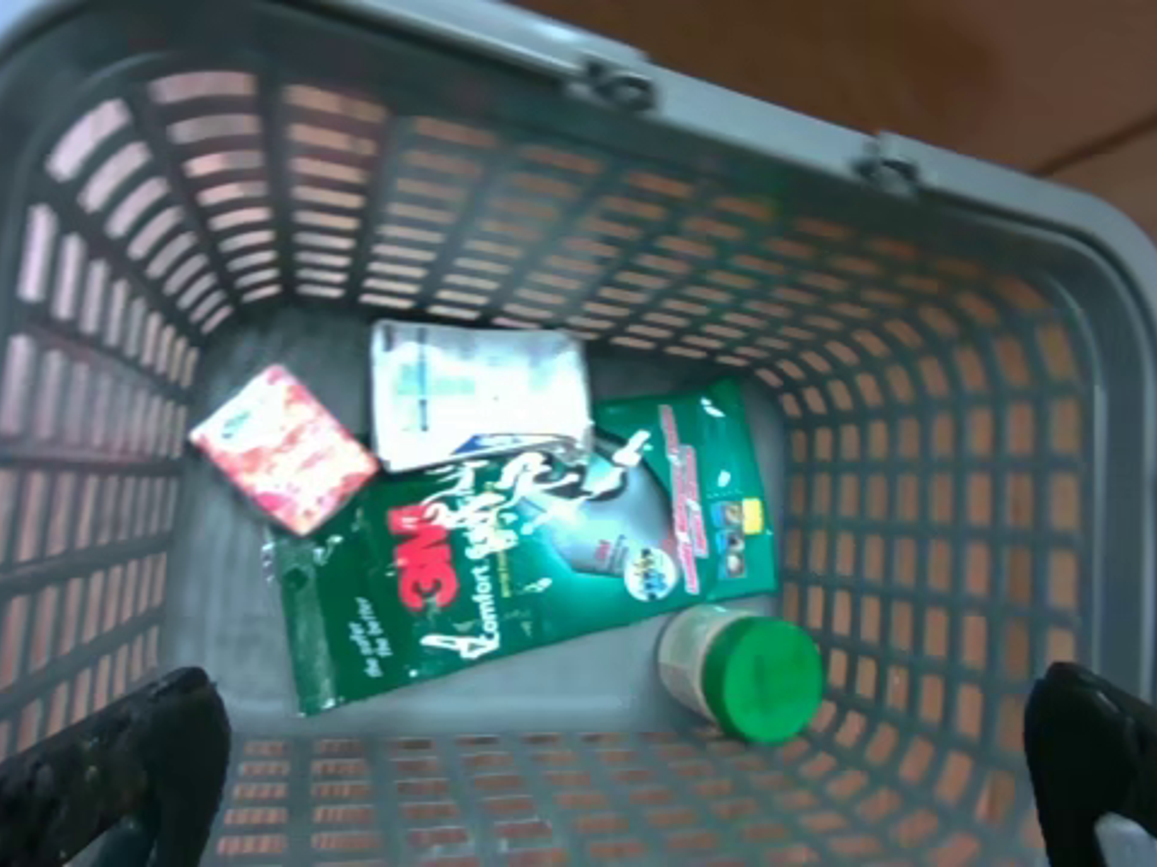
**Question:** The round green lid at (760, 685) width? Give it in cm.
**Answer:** approximately 6.9 centimetres

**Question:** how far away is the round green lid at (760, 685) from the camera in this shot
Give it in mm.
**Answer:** approximately 420 millimetres

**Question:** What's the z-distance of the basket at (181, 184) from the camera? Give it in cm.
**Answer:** approximately 26.9 centimetres

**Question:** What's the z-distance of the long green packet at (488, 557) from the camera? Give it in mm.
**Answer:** approximately 443 millimetres

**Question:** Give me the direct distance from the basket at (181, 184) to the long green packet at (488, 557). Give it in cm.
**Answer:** approximately 24.5 centimetres

